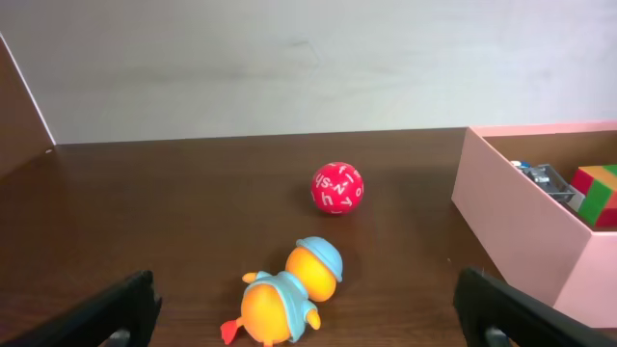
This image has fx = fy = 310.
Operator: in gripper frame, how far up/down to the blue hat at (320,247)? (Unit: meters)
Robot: The TCP, moving up or down in gripper coordinates to center on the blue hat at (320,247), needs to go 0.11 m down.
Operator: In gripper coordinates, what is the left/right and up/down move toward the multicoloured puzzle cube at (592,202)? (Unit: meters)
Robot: Aligning the claw with the multicoloured puzzle cube at (592,202) in the end effector's frame takes 0.32 m to the right and 0.11 m down.
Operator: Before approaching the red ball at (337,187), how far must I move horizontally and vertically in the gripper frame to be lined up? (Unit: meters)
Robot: To center the red ball at (337,187) on the tool axis, the gripper moves 0.03 m to the right and 0.10 m down.
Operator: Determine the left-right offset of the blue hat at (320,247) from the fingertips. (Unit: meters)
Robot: In the left-right direction, the blue hat at (320,247) is displaced from the claw by 0.01 m to the right.
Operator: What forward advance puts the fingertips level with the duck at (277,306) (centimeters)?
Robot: Measured along the approach axis, the fingertips are short of the duck at (277,306) by 10 cm.
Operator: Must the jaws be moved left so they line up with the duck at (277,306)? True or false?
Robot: True
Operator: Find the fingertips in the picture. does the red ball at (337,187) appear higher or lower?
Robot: The red ball at (337,187) is higher in the picture.
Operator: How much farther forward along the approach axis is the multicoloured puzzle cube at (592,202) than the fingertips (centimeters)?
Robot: The multicoloured puzzle cube at (592,202) lies ahead of the gripper tips, along the gripper axis, by 23 cm.
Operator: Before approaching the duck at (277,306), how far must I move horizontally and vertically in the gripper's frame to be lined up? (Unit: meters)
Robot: To line the gripper up with the duck at (277,306) in its own frame, it should move 0.02 m to the left and 0.12 m down.
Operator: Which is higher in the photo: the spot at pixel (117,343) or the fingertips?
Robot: In the photo, the fingertips appear higher than the spot at pixel (117,343).
